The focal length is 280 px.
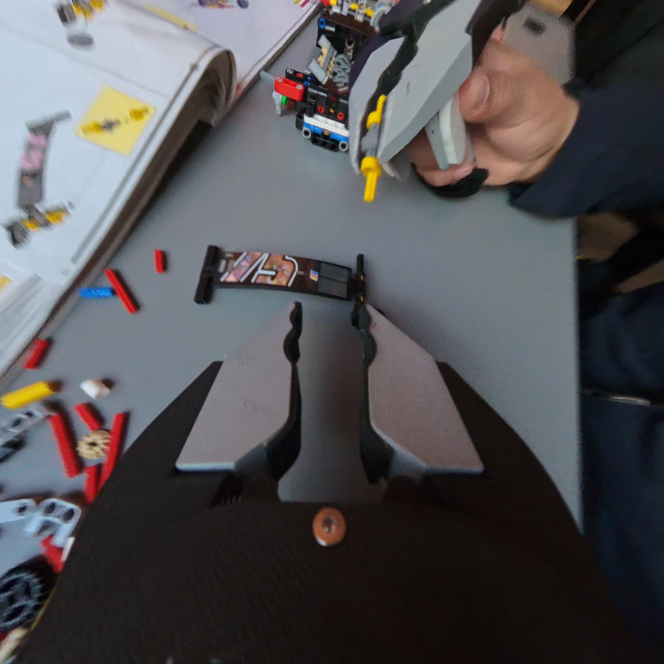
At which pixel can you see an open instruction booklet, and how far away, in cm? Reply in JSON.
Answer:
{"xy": [108, 90], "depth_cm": 17.3}

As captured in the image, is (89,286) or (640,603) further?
(640,603)

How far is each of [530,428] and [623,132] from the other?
8.96 inches

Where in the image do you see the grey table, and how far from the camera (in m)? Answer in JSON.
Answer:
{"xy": [467, 287], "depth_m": 0.214}

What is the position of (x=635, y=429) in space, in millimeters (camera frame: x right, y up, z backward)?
(216, -69, -198)

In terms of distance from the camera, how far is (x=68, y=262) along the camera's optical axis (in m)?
0.152

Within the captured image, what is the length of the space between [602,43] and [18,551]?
144.5 centimetres

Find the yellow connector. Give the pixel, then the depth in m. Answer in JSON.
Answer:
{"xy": [371, 172], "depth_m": 0.131}

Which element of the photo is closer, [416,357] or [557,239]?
[416,357]

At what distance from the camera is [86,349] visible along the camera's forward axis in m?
0.149

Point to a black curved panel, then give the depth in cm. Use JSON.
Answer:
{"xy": [276, 275], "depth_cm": 16.6}

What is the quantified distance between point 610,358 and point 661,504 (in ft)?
0.340

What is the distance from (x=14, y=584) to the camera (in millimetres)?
109

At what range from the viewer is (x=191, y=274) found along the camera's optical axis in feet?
0.576

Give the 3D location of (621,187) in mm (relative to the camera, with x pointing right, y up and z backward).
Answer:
(237, 118, -228)

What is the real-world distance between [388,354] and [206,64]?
23.0cm

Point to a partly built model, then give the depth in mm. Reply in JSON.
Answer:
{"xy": [320, 108], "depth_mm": 220}

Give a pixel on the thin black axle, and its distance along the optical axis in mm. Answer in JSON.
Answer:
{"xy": [360, 276], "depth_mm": 187}

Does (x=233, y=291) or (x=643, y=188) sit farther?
(x=643, y=188)

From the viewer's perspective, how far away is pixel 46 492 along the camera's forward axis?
0.126 metres

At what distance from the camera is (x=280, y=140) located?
0.762ft

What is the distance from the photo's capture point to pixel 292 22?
0.290m

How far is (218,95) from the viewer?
213 millimetres
